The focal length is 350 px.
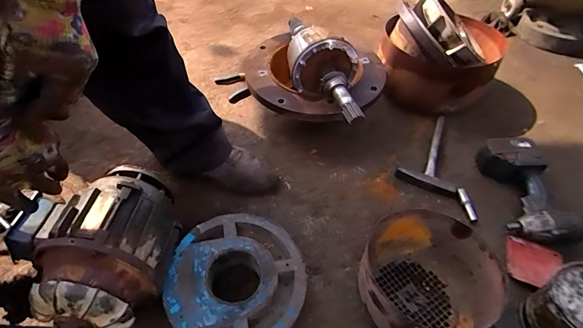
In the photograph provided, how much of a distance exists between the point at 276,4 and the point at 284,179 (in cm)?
95.6

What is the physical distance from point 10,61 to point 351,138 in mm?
779

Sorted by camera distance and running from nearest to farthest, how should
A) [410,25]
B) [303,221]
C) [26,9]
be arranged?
[26,9]
[303,221]
[410,25]

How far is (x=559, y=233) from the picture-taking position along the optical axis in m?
0.71

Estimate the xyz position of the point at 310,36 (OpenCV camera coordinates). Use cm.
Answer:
(4.4, -30.6, 82.2)

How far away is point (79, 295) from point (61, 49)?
344mm

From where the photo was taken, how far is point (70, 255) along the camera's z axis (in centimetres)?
49.2

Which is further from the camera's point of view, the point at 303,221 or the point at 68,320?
the point at 303,221

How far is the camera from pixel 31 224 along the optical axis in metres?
0.52

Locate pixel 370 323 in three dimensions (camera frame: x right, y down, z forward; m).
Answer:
(0.136, 0.276, 0.637)

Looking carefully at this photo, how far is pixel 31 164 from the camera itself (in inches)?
14.97

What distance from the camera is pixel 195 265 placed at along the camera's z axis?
61.2cm

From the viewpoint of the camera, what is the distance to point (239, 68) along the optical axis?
1150 mm

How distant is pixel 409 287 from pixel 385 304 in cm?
15.6

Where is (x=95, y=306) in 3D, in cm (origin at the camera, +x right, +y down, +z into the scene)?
(-27.7, 20.0, 48.5)

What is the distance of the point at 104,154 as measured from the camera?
858 millimetres

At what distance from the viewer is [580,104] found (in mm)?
1084

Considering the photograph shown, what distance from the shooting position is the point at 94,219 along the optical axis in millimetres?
525

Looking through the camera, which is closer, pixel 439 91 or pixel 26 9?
pixel 26 9

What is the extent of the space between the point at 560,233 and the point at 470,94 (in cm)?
38.5

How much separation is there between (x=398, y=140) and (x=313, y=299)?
1.623 feet

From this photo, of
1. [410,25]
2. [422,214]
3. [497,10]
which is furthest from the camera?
[497,10]

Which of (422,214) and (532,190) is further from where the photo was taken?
(532,190)
